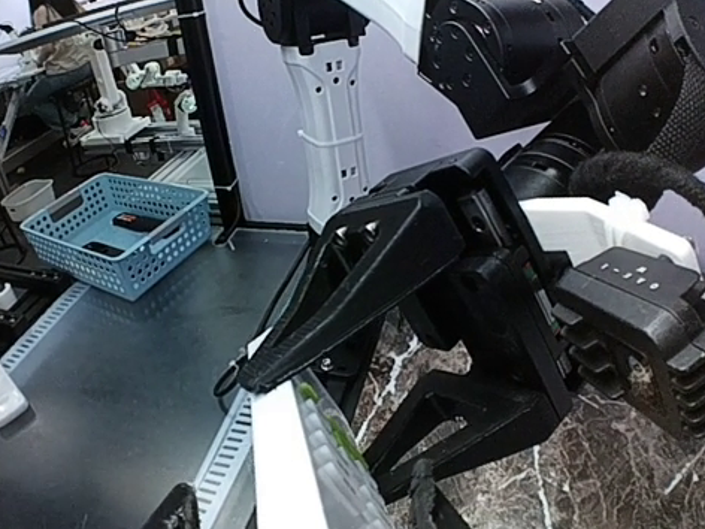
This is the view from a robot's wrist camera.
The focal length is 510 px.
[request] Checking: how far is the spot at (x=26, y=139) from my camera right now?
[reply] 115.7 inches
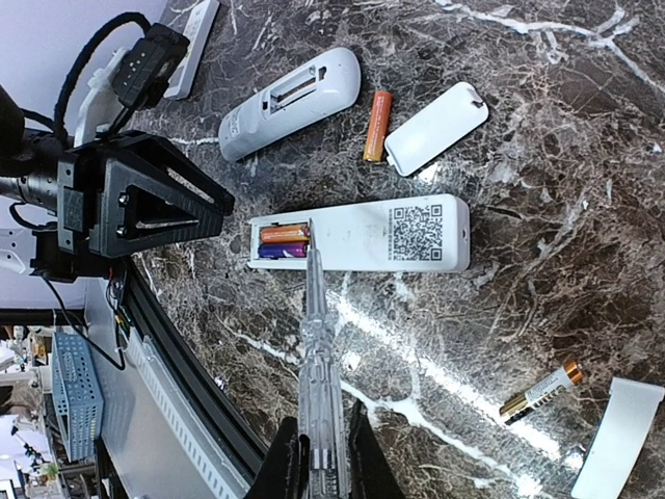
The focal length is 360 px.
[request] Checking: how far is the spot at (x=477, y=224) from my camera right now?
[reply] 6.3 inches
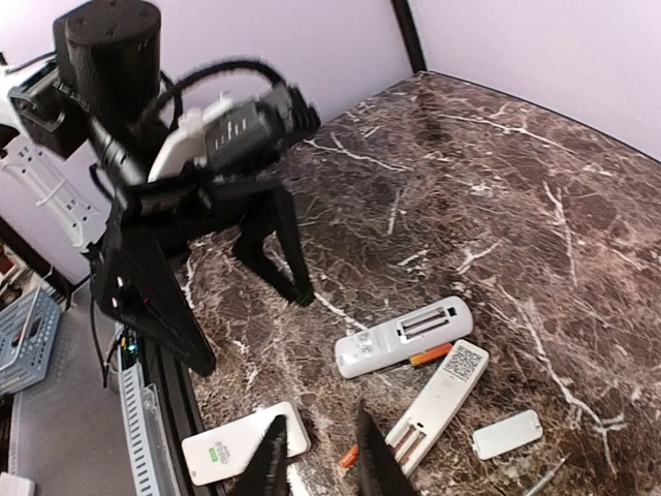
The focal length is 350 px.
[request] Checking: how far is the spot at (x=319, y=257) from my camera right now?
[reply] 18.6 inches
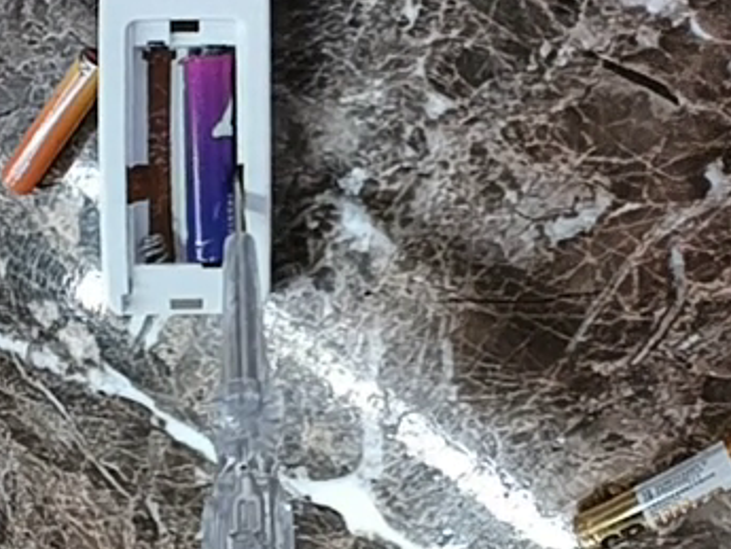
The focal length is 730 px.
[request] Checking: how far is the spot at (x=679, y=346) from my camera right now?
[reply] 5.7 inches
